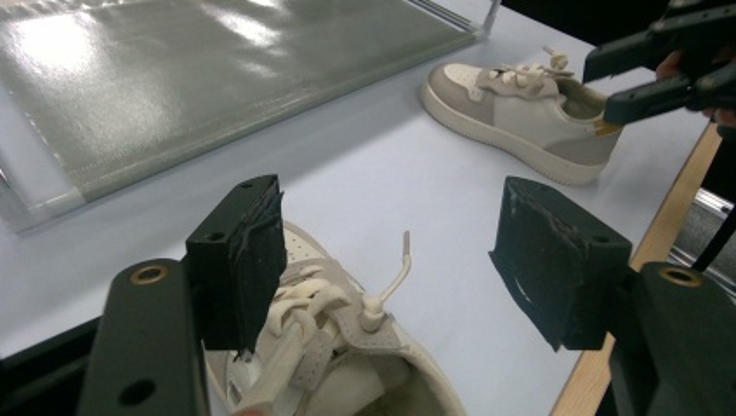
What's the range from the camera to the surface at 552,115?
A. 68 cm B. 43 cm C. 27 cm
Answer: C
the surface at 469,340 further than 48 cm from cam
A. No B. Yes
Answer: A
Could you estimate how far the surface at 500,293 is from the camera?
A. 11 cm B. 23 cm
Answer: B
Need the closer of the surface at 327,129 and the surface at 150,214 to the camera.
A. the surface at 150,214 B. the surface at 327,129
Answer: A
Find the distance between the surface at 249,269 and the camera.
A. 8 cm B. 13 cm
Answer: A
Work out how far the surface at 424,99 is from the camera's viewpoint.
A. 19 cm B. 34 cm
Answer: B
What is the Euclidean distance between the surface at 500,293 and the surface at 150,214?
A. 37 cm B. 22 cm
Answer: B
